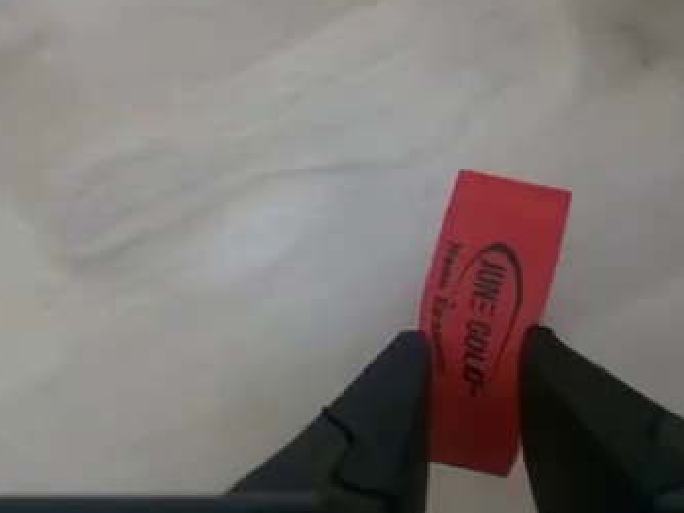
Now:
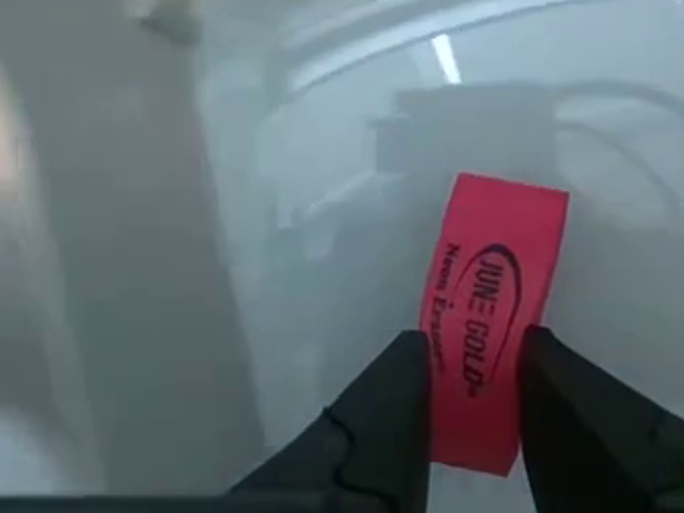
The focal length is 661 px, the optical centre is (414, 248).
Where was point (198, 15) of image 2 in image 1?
out of view
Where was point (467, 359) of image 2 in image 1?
moved
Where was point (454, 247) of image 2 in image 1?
moved
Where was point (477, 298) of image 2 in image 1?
moved
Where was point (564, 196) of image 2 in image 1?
moved
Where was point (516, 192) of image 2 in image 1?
moved
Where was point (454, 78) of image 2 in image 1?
out of view
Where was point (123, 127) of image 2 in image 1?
out of view
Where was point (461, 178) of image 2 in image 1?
moved
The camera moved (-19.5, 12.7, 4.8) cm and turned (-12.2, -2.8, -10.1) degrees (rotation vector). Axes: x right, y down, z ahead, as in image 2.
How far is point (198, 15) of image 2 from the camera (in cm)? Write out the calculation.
In image 1: out of view, so can't triangulate
Depth ~ 13.4 cm
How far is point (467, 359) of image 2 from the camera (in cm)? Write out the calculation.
In image 1: it moved, so can't triangulate
Depth ~ 10.4 cm
